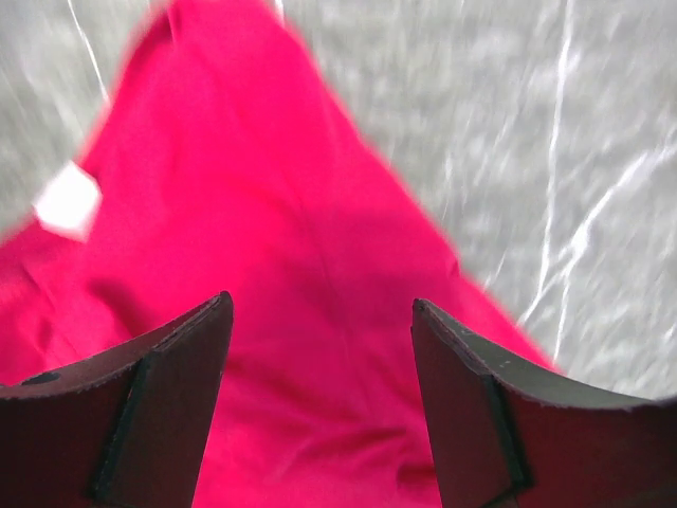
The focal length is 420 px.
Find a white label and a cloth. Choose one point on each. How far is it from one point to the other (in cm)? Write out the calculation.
White label: pixel (67, 206), depth ~ 19.3 cm
Cloth: pixel (243, 185), depth ~ 21.2 cm
Difference in the image plane ~ 8.0 cm
Depth difference = 21.2 - 19.3 = 1.9 cm
Total distance = sqrt(difference in the image plane**2 + depth difference**2) = sqrt(8.0**2 + 1.9**2) = 8.2 cm
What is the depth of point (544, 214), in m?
0.26
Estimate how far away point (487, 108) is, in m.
0.25
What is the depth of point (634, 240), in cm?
28.3
